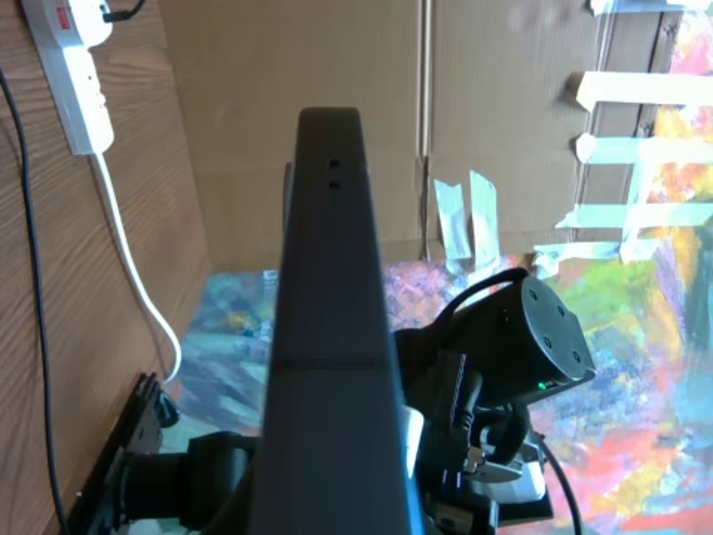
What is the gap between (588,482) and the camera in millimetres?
1391

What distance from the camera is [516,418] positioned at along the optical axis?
28.7cm

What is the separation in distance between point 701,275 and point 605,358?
273 mm

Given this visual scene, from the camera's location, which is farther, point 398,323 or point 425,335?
point 398,323

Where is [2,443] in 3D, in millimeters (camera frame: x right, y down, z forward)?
(-269, 134, 349)

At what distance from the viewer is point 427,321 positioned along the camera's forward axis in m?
1.096

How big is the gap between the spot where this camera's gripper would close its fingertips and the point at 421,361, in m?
0.191

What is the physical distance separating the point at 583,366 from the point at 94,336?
45.9 centimetres

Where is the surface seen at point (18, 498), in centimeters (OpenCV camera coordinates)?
(-26.5, 18.1, 36.1)

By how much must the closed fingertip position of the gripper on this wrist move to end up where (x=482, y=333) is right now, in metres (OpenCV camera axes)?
(0.070, 0.000, 0.157)

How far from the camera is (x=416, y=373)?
27.7 centimetres

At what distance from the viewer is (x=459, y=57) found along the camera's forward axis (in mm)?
837

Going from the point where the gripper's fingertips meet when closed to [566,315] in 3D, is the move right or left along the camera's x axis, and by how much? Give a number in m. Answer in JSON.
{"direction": "right", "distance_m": 0.122}

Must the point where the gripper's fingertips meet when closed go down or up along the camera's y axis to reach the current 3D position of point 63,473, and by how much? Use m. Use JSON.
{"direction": "down", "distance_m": 0.153}

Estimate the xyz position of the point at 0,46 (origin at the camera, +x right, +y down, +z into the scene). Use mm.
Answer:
(-291, -181, 376)

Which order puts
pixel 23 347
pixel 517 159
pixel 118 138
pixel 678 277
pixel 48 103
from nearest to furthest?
pixel 23 347
pixel 48 103
pixel 118 138
pixel 517 159
pixel 678 277

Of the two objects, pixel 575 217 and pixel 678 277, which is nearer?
pixel 575 217

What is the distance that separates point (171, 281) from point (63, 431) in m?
0.338

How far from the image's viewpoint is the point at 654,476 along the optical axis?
1396mm

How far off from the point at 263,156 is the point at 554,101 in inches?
21.15

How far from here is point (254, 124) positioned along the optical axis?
864mm

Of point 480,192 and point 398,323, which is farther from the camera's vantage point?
point 398,323

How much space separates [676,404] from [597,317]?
0.392 metres

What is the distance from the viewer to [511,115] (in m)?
0.889

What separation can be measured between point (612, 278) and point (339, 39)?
0.761 m

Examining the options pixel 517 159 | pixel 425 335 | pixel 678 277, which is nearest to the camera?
pixel 425 335

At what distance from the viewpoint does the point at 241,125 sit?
2.834ft
